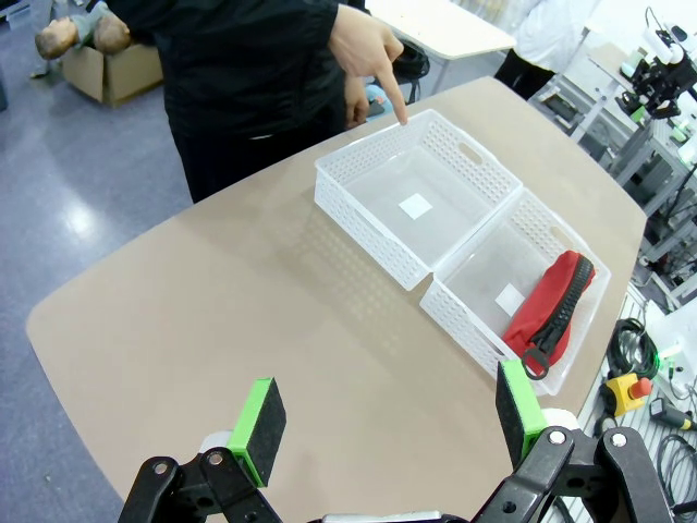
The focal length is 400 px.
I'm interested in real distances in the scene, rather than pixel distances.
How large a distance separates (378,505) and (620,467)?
0.373 metres

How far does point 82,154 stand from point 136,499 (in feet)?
6.956

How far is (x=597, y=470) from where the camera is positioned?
0.076 meters

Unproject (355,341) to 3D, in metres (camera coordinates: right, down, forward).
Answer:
(0.006, 0.089, 0.474)

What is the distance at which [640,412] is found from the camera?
68.6 centimetres

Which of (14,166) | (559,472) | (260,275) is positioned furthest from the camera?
(14,166)

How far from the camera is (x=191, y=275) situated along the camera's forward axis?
0.462 meters

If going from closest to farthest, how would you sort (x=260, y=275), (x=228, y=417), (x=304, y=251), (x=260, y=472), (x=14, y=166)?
(x=260, y=472) → (x=228, y=417) → (x=260, y=275) → (x=304, y=251) → (x=14, y=166)

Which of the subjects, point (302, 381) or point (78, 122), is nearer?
point (302, 381)

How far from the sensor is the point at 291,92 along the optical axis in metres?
0.617

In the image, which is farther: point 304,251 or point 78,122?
point 78,122

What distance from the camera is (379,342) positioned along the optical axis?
0.481 metres

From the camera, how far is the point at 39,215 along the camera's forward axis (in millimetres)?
1398

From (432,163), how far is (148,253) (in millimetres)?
497

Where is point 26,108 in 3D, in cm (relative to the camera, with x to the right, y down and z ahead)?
(-200.6, -98.9, 170.1)

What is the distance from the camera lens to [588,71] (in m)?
2.964

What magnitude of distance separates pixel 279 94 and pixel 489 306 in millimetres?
474

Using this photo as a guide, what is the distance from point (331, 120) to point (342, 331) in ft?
1.546

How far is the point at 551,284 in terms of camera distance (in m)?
0.528

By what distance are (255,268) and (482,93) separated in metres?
0.773

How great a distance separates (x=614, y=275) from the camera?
26.88 inches

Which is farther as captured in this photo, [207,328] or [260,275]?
[260,275]

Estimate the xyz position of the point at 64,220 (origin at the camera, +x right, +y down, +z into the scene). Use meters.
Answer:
(-1.264, -0.210, 1.420)
